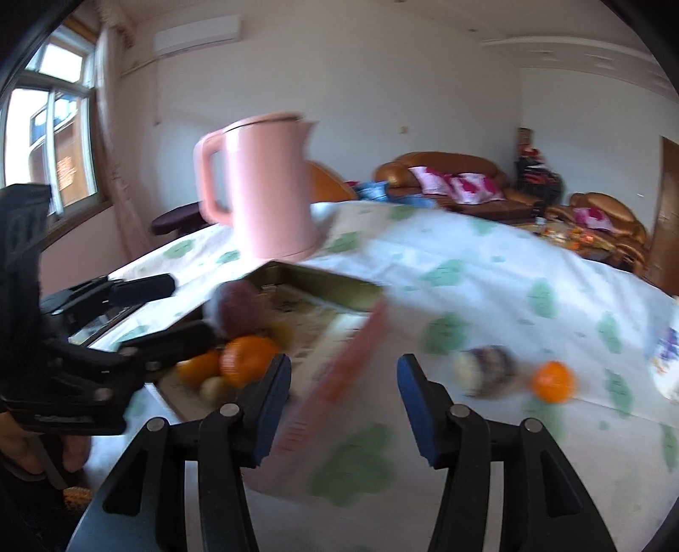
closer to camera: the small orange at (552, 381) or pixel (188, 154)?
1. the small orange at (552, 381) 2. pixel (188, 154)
1
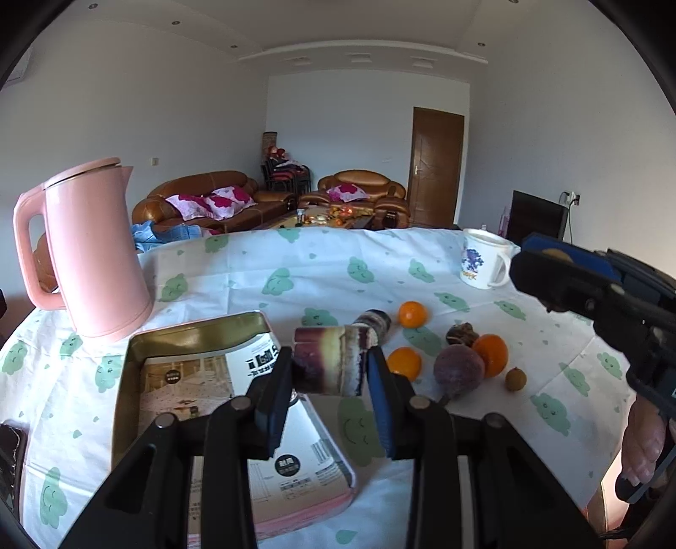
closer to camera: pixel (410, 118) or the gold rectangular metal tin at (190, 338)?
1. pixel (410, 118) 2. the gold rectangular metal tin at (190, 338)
2
